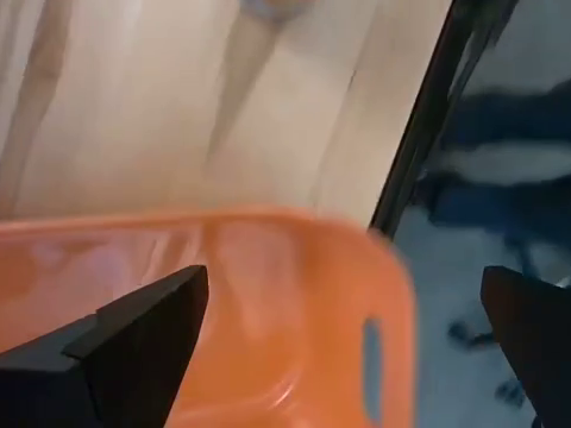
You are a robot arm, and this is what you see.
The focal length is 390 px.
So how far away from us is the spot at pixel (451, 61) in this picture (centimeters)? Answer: Close to 27.7 centimeters.
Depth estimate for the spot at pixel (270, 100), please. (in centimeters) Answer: That's 25.3 centimeters.
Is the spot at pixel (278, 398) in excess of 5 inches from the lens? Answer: yep
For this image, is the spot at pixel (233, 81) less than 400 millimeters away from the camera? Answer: yep
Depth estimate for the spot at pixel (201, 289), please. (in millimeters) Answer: It's 105 millimeters away.
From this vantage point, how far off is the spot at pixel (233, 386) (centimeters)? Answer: 28.7 centimeters or so.
